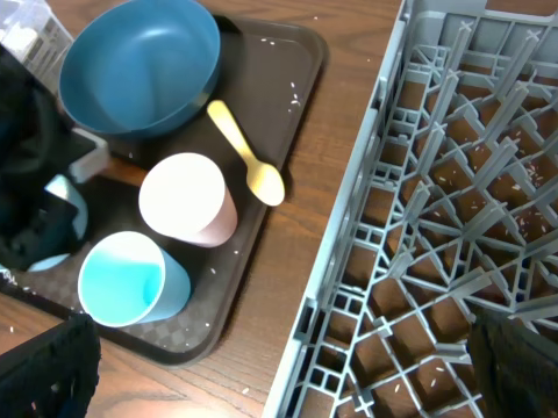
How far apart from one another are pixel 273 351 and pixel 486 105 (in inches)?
12.86

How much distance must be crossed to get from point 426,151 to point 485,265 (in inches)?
4.46

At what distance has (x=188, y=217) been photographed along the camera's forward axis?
1.053 feet

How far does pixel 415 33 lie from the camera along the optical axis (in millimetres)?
401

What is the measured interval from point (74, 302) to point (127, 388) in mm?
108

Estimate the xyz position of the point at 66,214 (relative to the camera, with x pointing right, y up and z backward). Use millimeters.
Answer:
(-174, -4, -306)

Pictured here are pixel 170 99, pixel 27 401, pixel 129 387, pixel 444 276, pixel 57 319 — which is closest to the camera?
pixel 27 401

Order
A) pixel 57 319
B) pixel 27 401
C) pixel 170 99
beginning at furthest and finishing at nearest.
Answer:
pixel 170 99
pixel 57 319
pixel 27 401

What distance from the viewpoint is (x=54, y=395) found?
8.3cm

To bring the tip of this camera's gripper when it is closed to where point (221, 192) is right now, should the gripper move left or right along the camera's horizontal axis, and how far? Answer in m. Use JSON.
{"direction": "left", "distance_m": 0.048}

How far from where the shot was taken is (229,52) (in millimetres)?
478

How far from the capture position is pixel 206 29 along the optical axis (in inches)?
17.71

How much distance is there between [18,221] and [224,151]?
0.696 feet

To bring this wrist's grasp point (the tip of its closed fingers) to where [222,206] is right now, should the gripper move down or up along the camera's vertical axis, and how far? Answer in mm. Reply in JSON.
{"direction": "up", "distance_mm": 37}

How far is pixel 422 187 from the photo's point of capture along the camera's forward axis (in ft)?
0.955

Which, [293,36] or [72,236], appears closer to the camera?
[72,236]

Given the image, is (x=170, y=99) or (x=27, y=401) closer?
(x=27, y=401)

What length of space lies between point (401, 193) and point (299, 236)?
4.30 inches

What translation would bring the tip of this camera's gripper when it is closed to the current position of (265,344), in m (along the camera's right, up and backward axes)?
(-0.012, -0.092, -0.258)

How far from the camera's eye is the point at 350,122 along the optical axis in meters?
0.417

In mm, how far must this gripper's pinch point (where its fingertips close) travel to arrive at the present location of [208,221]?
228

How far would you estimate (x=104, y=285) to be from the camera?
0.329 meters

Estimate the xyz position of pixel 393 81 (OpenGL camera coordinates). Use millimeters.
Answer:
(106, 118, -348)

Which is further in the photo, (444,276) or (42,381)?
(444,276)

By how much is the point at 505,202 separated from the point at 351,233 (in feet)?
0.485

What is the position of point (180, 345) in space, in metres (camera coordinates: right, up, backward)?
(-0.095, -0.132, -0.363)

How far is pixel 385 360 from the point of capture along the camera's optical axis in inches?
12.92
